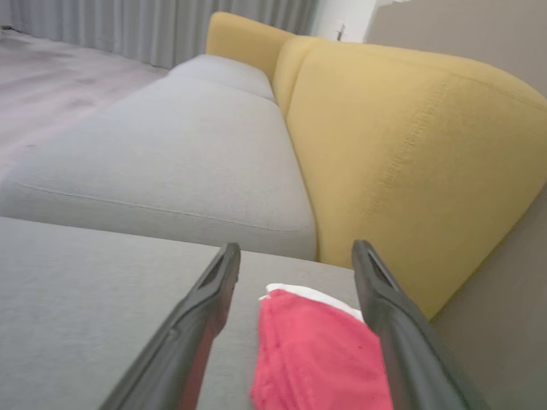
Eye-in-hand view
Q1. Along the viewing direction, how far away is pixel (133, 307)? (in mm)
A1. Roughly 258 mm.

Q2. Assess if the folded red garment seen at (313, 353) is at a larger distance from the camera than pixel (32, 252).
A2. No.

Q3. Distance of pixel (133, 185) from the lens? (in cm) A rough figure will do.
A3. That's 50 cm.

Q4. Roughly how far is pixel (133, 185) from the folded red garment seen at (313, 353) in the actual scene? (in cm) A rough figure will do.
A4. The distance is about 42 cm.

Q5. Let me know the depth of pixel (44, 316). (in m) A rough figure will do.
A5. Around 0.23 m.

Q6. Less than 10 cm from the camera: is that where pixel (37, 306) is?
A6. No.

